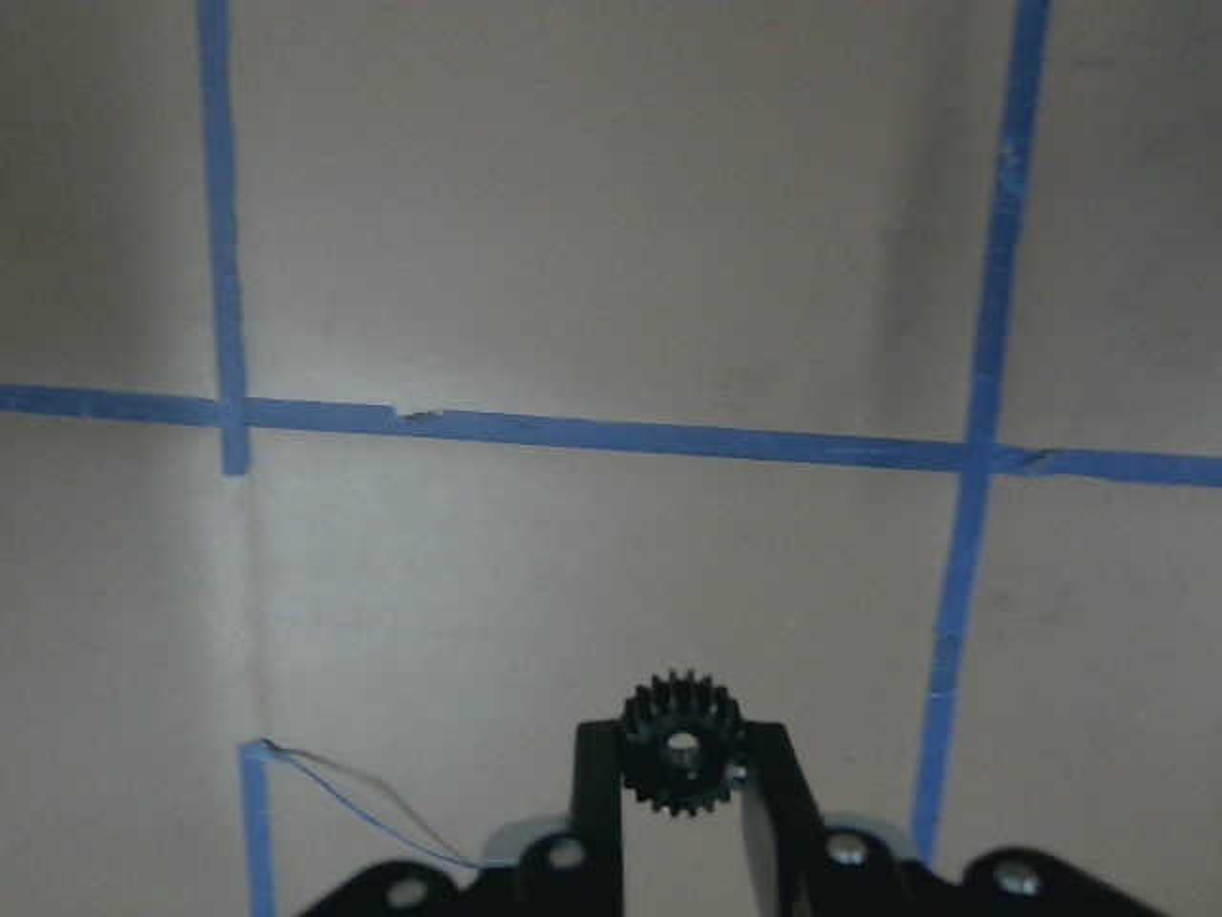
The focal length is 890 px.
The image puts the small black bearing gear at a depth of 15.4 cm.
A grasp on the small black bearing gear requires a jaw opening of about 2.1 cm.
